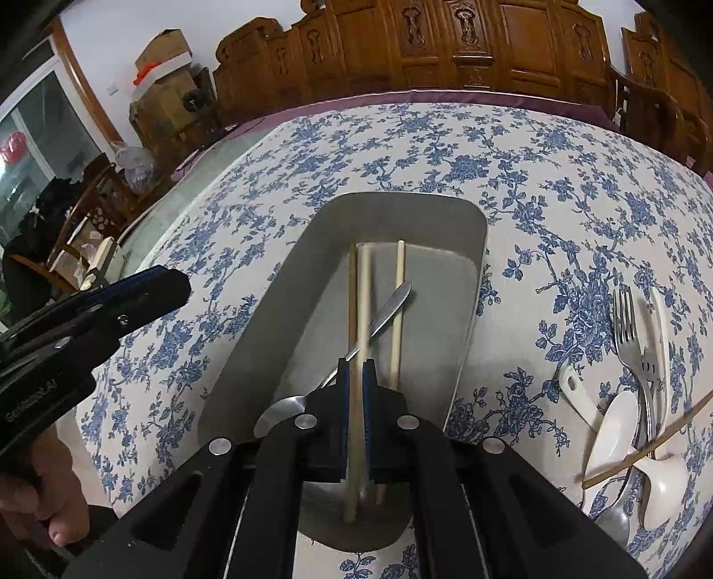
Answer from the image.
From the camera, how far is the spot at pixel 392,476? 6.6 cm.
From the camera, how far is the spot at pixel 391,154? 32.9 cm.
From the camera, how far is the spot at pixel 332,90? 102.2 cm.
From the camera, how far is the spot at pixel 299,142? 45.9 cm.
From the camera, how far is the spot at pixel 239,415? 15.3 cm.
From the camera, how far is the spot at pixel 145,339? 26.8 cm.
